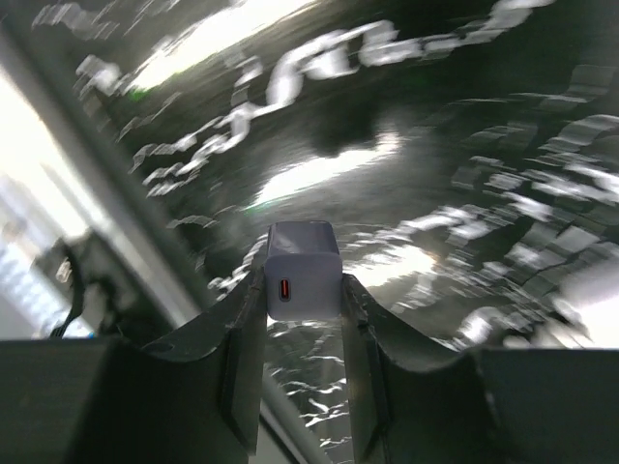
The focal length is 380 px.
I want the one farther from the camera, the spot at (227, 24) or the spot at (143, 184). Answer: The spot at (143, 184).
The spot at (434, 122) and the spot at (169, 321): how much farther off is the second one? [millimetres] Roughly is fine. Answer: 93 millimetres.
What's the as-the-crow-flies distance from the spot at (143, 184) to the spot at (588, 345)? [millimetres] Roughly is fine. Answer: 318 millimetres.
